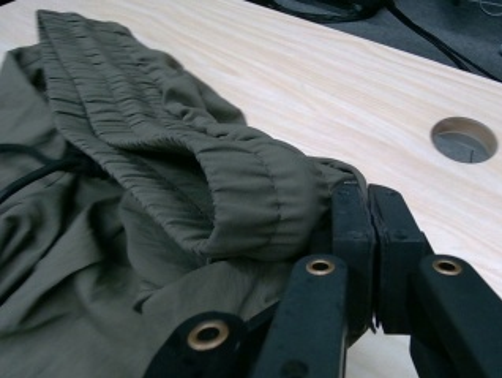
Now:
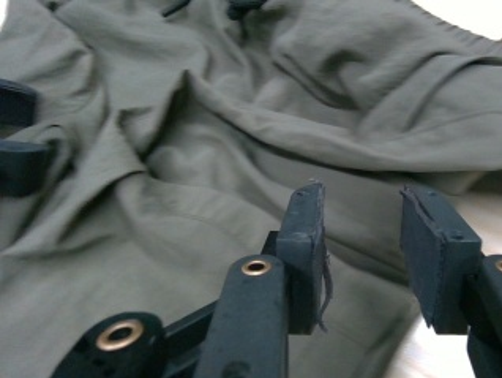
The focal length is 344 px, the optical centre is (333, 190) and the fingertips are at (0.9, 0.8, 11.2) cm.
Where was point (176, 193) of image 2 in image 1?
[128, 277]
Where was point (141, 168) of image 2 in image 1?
[99, 259]
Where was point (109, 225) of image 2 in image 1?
[66, 305]
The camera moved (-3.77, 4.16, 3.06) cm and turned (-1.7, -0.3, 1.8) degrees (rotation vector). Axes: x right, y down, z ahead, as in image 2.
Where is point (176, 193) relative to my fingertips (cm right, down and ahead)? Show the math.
In image 1: (128, 277)
Lens distortion: small
Without the rotation = (128, 277) rotated by (1.7, 0.3, -1.8) degrees = (135, 272)
Disparity in y = 272 - 193 = 79 px
Pixels from centre = 272 - 190 = 82 px
Depth = (focal length × move down - pixels from centre × move ahead) / disparity = (344 × 4.16 - 82 × 3.06) / 79 = (1431.04 - 250.92) / 79 = 1180.12 / 79 = 14.9 cm
Right of the camera = (x - centre x) × depth / focal length = (176 - 333) × 14.9 / 344 = -6.8 cm
Down from the camera = (y - centre y) × depth / focal length = (193 - 190) × 14.9 / 344 = 0.1 cm
From the fingertips = (right, down, depth) - fingertips = (-6.8, 0.1, 14.9) - (0.9, 0.8, 11.2) = (-7.7, -0.7, 3.7) cm
Between the fingers? no
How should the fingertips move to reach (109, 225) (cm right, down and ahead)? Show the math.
In image 1: (66, 305)
Lens distortion: small
Without the rotation = (66, 305) rotated by (1.7, 0.3, -1.8) degrees = (75, 301)
Disparity in y = 301 - 225 = 76 px
Pixels from centre = 301 - 190 = 111 px
Depth = (focal length × move down - pixels from centre × move ahead) / disparity = (344 × 4.16 - 111 × 3.06) / 76 = (1431.04 - 339.66) / 76 = 1091.38 / 76 = 14.4 cm
Right of the camera = (x - centre x) × depth / focal length = (109 - 333) × 14.4 / 344 = -9.4 cm
Down from the camera = (y - centre y) × depth / focal length = (225 - 190) × 14.4 / 344 = 1.5 cm
From the fingertips = (right, down, depth) - fingertips = (-9.4, 1.5, 14.4) - (0.9, 0.8, 11.2) = (-10.3, 0.7, 3.2) cm
Between the fingers? no
